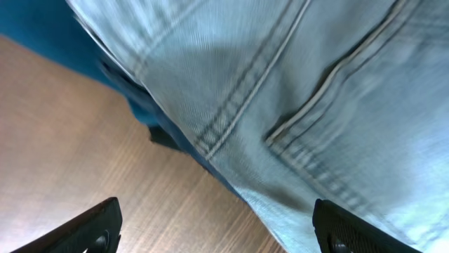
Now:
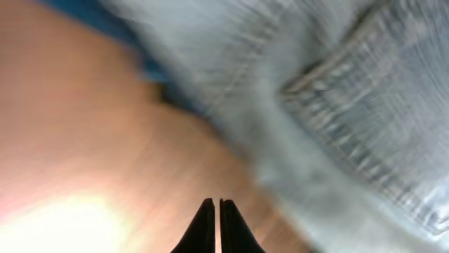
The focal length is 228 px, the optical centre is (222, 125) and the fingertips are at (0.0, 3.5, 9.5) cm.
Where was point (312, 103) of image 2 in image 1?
[292, 146]
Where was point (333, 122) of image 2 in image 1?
[312, 161]
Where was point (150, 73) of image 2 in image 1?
[147, 116]
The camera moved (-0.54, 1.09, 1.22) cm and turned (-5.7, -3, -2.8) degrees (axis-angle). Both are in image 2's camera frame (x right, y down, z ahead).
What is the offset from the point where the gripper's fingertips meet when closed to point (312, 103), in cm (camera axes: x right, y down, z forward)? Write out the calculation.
Match in image 1: (292, 146)
Lens distortion: small
Corrected for the turn = (292, 146) rotated by (5.7, 3, 2.8) degrees = (304, 127)
Shift in y = 127 - 103 = 24 px
Pixels from centre = 127 - 125 = 2 px
Depth = (focal length × move down - pixels from centre × move ahead) / shift = (228 × 1.09 - 2 × 1.22) / 24 = (248.52 - 2.44) / 24 = 246.08 / 24 = 10.3 cm
Right of the camera = (x - centre x) × depth / focal length = (312 - 222) × 10.3 / 228 = 4.1 cm
Down from the camera = (y - centre y) × depth / focal length = (103 - 125) × 10.3 / 228 = -1.0 cm
Offset = (right, down, depth) - fingertips = (4.1, -1.0, 10.3) - (0.0, 3.5, 9.5) = (4.1, -4.5, 0.8) cm
Between the fingers? no
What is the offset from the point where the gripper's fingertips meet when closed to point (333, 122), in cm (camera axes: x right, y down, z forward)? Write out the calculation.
Match in image 1: (312, 161)
Lens distortion: small
Corrected for the turn = (312, 161) rotated by (5.7, 3, 2.8) degrees = (324, 143)
Shift in y = 143 - 122 = 21 px
Pixels from centre = 143 - 125 = 18 px
Depth = (focal length × move down - pixels from centre × move ahead) / shift = (228 × 1.09 - 18 × 1.22) / 21 = (248.52 - 21.96) / 21 = 226.56 / 21 = 10.8 cm
Right of the camera = (x - centre x) × depth / focal length = (333 - 222) × 10.8 / 228 = 5.3 cm
Down from the camera = (y - centre y) × depth / focal length = (122 - 125) × 10.8 / 228 = -0.1 cm
Offset = (right, down, depth) - fingertips = (5.3, -0.1, 10.8) - (0.0, 3.5, 9.5) = (5.3, -3.6, 1.3) cm
Between the fingers? no
